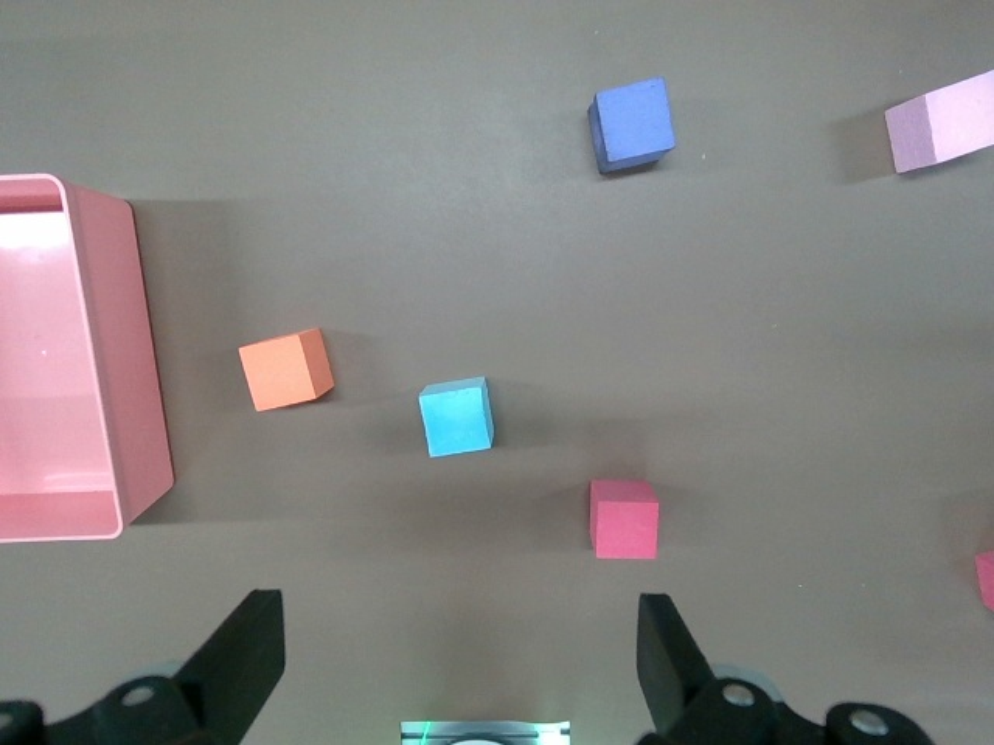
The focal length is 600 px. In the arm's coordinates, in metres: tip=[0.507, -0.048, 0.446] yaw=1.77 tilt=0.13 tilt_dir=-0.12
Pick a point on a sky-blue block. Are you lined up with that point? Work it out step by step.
Sky-blue block: pixel (457, 418)
Where the gripper would land: (509, 347)
Error right in the image ≈ -0.047 m
Error up in the image ≈ -0.055 m
Image right, in the arm's axes = (cos(yaw), sin(yaw)) = (cos(1.77), sin(1.77)) = (-0.198, 0.980)
Image up, in the arm's axes = (-sin(yaw), cos(yaw)) = (-0.980, -0.198)
Move = error right * image right + error up * image up = -0.047 * (-0.198, 0.980) + (-0.055) * (-0.980, -0.198) = (0.063, -0.035) m
Target = tip + move = (0.507, -0.048) + (0.063, -0.035) = (0.570, -0.083) m
Length of the move = sqrt(0.063^2 + (-0.035)^2) = 0.072 m
Lined up (within 0.02 m)? 0.072 >= 0.02, so no
